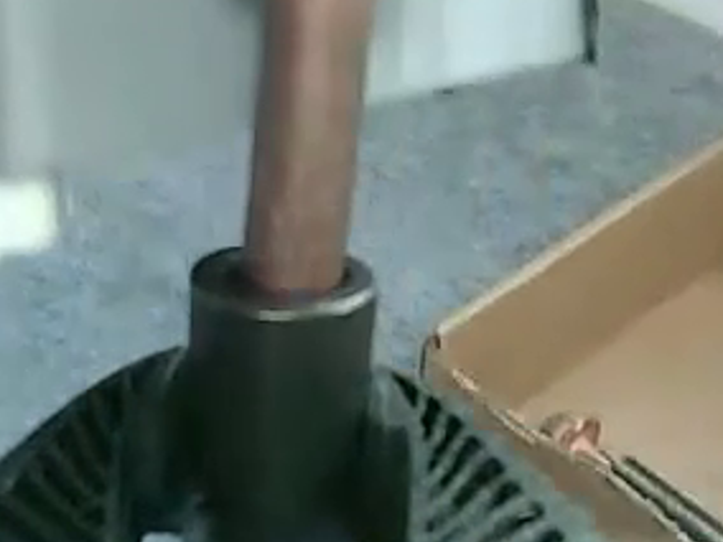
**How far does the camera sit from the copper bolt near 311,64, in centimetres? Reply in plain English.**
From the viewpoint of this photo, the copper bolt near 311,64 is 10.5 cm away.

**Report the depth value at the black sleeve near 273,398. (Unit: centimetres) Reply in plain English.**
The distance between the lens and the black sleeve near 273,398 is 11.1 cm.

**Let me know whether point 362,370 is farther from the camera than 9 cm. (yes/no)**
Yes

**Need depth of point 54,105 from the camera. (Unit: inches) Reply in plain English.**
Point 54,105 appears at a camera distance of 4.5 in.

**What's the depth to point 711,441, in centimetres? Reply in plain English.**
From where the picture was taken, point 711,441 is about 33.5 cm away.

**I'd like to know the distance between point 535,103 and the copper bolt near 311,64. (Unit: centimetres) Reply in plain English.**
The real-world distance between point 535,103 and the copper bolt near 311,64 is approximately 39.1 cm.

